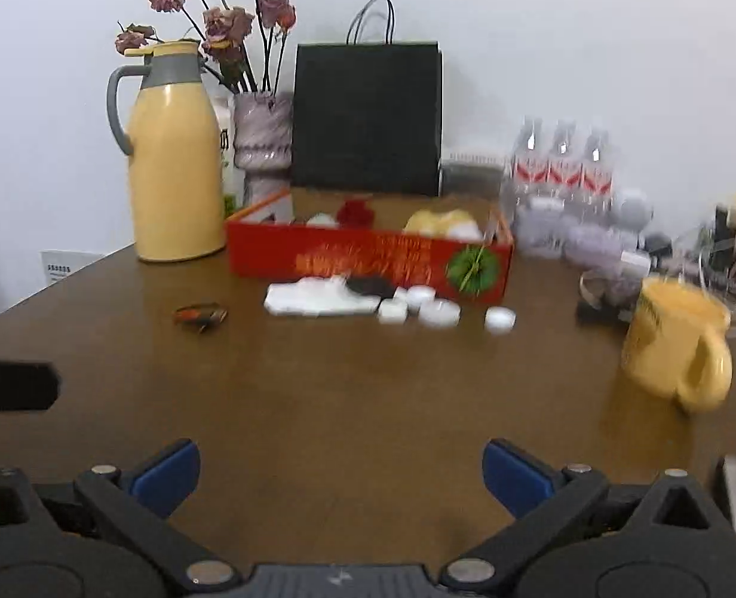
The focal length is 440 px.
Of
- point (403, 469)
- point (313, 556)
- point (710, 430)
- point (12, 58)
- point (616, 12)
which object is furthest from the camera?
point (12, 58)

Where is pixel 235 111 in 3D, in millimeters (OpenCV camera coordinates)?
(-232, -341, 728)

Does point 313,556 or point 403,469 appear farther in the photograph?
point 403,469

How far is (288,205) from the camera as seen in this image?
68.6cm

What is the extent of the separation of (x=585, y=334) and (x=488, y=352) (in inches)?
4.99

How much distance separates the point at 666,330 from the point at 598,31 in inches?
24.10

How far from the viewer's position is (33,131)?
3.318ft

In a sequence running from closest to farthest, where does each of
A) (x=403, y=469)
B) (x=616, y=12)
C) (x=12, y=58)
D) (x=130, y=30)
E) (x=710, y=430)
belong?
1. (x=403, y=469)
2. (x=710, y=430)
3. (x=616, y=12)
4. (x=130, y=30)
5. (x=12, y=58)

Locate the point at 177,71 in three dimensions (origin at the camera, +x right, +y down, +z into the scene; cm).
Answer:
(-24.9, -31.2, 50.5)

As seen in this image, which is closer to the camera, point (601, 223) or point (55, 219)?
point (601, 223)

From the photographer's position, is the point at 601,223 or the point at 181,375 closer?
the point at 181,375

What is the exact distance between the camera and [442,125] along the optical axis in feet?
2.35

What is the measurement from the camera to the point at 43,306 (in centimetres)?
44.3

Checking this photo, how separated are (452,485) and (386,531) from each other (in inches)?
2.05

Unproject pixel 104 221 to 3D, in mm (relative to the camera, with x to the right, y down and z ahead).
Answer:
(-711, -226, 1052)

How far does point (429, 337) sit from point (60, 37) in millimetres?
1287

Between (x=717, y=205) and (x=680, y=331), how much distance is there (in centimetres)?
58.8

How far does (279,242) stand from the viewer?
49.3cm

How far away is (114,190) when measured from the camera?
100.5 cm

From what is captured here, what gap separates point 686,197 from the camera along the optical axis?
673 millimetres

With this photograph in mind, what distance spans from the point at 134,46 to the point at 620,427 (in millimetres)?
935

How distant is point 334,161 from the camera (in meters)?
0.73

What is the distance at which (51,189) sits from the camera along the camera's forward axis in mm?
1068
